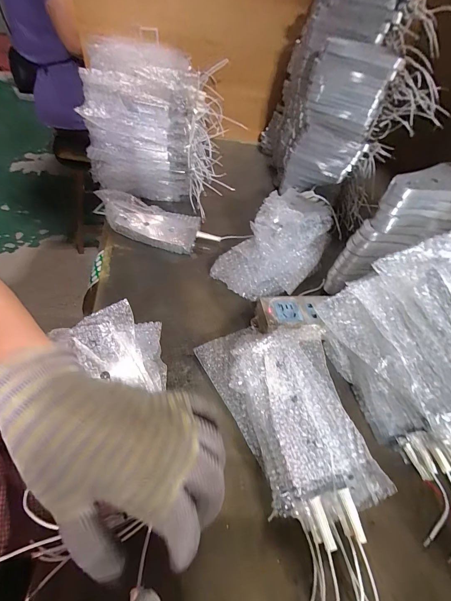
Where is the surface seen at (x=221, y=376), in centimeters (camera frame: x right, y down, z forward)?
(-0.6, 8.9, 32.3)

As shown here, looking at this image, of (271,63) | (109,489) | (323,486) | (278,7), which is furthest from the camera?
(271,63)

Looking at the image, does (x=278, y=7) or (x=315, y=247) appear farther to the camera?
(x=278, y=7)

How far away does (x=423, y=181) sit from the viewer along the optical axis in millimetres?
340

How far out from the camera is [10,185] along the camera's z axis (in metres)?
1.703

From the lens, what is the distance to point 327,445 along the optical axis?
250 millimetres

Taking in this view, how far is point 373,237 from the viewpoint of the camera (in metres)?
0.375

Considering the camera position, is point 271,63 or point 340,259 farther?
point 271,63

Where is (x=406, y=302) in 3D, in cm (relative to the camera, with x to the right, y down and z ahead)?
(16.3, 0.6, 28.4)

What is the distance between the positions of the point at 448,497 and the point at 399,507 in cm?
4.4

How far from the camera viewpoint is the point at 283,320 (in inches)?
14.56

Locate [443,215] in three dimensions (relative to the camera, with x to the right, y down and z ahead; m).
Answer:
(0.235, -0.088, 0.355)

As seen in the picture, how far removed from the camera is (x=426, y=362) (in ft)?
0.881

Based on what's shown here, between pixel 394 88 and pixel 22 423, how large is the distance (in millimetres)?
582

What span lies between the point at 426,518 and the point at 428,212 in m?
0.311

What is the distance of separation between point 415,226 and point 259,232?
17.4cm

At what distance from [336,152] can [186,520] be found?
55.3 cm

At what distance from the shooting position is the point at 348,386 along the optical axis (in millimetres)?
359

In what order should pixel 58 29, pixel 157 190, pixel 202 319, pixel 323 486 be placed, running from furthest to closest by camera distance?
pixel 58 29 → pixel 157 190 → pixel 202 319 → pixel 323 486

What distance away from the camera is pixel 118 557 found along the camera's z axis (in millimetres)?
149

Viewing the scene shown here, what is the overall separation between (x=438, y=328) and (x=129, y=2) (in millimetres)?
705

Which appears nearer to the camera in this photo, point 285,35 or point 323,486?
point 323,486

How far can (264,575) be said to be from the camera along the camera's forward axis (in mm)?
221
